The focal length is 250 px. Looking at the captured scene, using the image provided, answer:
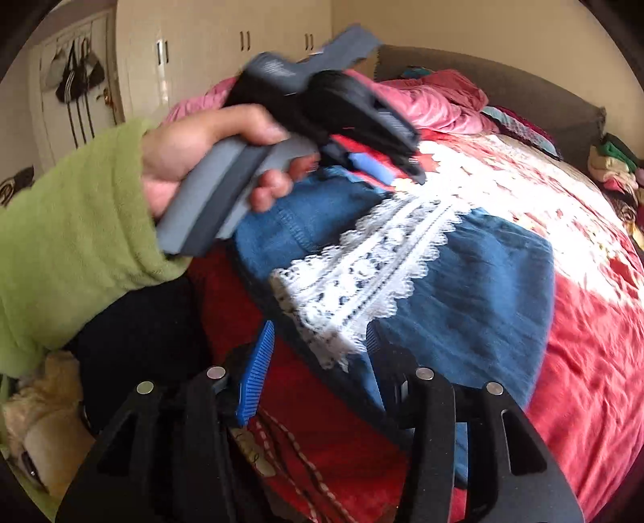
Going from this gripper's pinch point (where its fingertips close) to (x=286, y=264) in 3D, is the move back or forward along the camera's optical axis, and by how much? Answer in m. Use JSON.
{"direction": "forward", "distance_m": 0.059}

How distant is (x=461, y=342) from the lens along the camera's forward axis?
0.136m

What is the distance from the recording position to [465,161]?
0.386 metres

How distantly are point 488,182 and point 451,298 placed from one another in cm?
29.5

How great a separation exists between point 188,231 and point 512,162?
748mm

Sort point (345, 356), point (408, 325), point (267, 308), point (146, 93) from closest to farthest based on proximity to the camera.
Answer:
point (345, 356)
point (408, 325)
point (267, 308)
point (146, 93)

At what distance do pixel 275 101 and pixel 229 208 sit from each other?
71mm

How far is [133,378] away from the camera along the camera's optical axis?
0.435 ft

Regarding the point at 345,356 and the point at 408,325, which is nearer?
the point at 345,356

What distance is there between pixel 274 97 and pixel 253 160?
0.133 ft

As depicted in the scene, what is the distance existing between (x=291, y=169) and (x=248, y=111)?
0.185 feet

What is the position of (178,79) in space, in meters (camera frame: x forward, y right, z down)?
(1.369, -1.174, -1.548)

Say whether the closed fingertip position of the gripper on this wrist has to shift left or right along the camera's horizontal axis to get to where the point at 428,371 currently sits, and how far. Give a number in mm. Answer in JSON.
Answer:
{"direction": "right", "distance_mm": 36}

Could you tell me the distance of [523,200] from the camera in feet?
0.939

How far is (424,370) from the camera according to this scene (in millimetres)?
75

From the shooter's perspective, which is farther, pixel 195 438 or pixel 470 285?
pixel 470 285

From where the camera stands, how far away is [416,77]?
4.800 feet

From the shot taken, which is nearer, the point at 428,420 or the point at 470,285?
the point at 428,420

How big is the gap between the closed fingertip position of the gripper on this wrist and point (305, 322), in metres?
0.015

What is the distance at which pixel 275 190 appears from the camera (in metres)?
0.160

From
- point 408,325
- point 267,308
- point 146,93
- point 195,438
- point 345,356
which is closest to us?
point 195,438

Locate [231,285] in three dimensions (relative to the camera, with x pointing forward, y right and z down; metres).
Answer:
(0.201, -0.075, 0.018)

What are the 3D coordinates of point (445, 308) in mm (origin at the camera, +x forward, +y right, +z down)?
(153, 87, 30)

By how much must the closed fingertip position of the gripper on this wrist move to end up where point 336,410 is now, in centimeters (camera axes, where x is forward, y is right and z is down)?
(0.3, 0.9, 5.2)

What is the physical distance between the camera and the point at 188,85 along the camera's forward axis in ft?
4.835

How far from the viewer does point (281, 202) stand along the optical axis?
22.2 centimetres

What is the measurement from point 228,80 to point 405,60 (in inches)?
66.37
